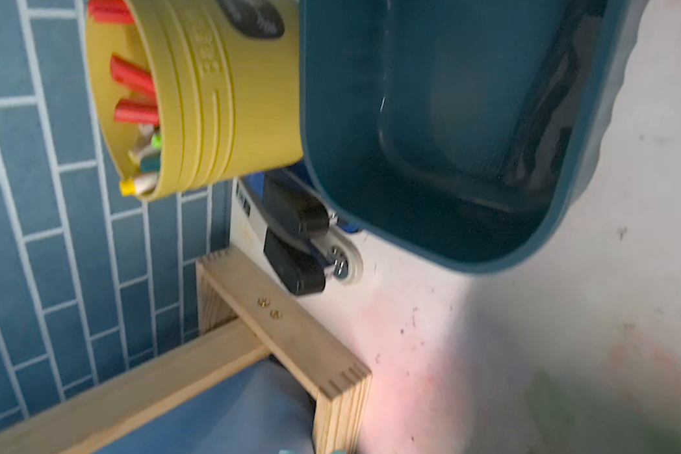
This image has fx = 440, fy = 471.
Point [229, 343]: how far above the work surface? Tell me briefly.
Its height is 78 millimetres.
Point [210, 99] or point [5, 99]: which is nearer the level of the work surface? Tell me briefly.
Point [210, 99] is lower.
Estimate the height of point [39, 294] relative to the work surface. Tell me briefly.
Its height is 207 millimetres.
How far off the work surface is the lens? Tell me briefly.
The camera is at 247 millimetres.
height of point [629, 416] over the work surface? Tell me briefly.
Its height is 0 millimetres.
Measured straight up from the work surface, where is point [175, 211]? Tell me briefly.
Its height is 49 millimetres.
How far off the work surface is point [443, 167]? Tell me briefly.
Its height is 0 millimetres.
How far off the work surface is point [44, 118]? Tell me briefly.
It's 171 millimetres up.
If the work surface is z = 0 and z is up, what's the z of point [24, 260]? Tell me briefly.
It's 212 millimetres up.
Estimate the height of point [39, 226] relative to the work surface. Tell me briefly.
It's 193 millimetres up.
